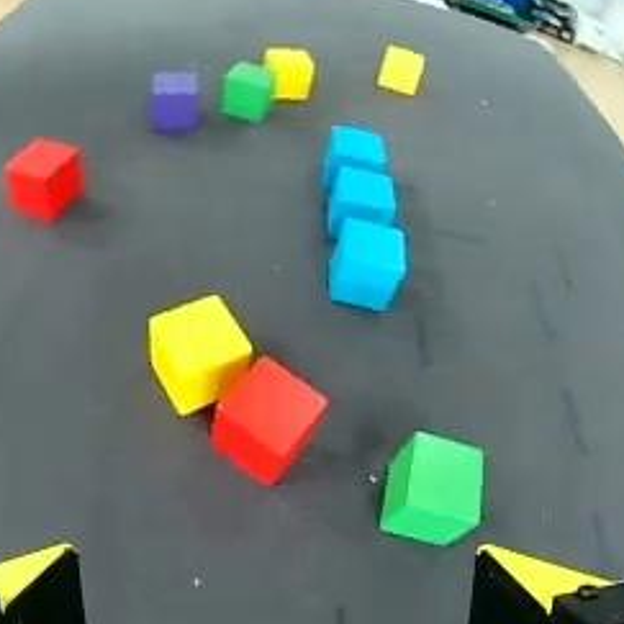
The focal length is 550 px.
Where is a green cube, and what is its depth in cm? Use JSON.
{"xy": [437, 473], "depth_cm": 18.9}
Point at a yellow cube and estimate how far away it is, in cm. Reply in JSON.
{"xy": [196, 342], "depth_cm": 20.0}
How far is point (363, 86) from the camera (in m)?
0.417
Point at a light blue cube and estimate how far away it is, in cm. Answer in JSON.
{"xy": [368, 260], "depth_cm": 24.7}
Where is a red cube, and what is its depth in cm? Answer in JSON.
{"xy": [270, 409], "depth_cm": 19.1}
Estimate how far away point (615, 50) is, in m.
3.464
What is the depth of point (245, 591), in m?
0.181
